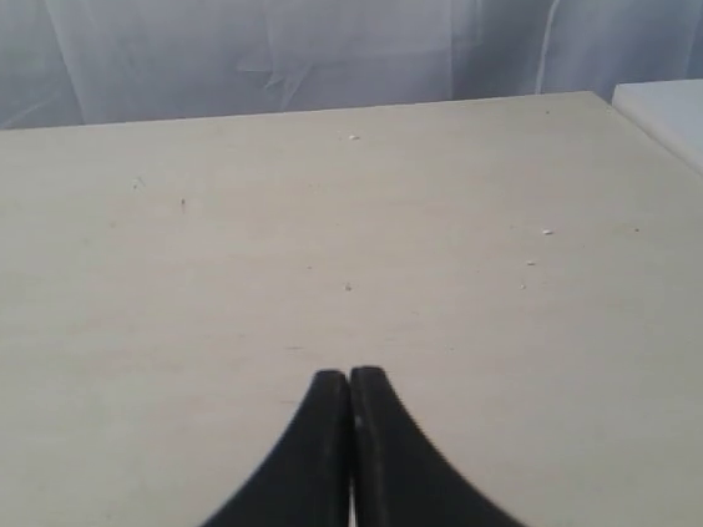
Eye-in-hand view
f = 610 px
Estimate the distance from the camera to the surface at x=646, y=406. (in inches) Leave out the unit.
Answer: 13.1
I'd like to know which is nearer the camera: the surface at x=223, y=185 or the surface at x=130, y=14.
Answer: surface at x=223, y=185
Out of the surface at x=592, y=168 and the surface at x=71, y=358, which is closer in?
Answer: surface at x=71, y=358
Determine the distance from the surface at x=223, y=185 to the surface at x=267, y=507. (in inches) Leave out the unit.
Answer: 19.4
